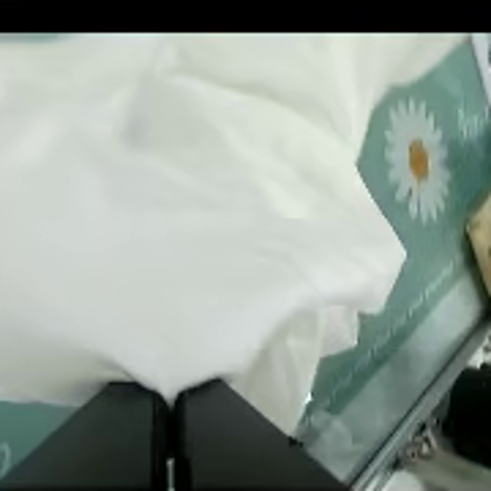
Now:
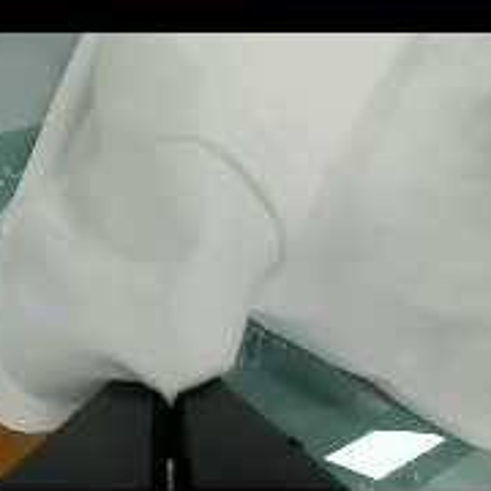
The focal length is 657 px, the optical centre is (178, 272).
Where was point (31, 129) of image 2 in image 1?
out of view
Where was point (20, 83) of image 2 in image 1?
out of view
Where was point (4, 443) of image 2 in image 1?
out of view
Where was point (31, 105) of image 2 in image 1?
out of view
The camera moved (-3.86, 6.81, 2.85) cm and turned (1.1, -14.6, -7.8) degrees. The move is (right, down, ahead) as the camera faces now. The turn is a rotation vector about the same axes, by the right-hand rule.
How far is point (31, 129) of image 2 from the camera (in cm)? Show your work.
In image 1: out of view, so can't triangulate
Estimated depth ≈ 30.7 cm
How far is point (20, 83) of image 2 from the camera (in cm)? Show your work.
In image 1: out of view, so can't triangulate
Estimated depth ≈ 30.5 cm
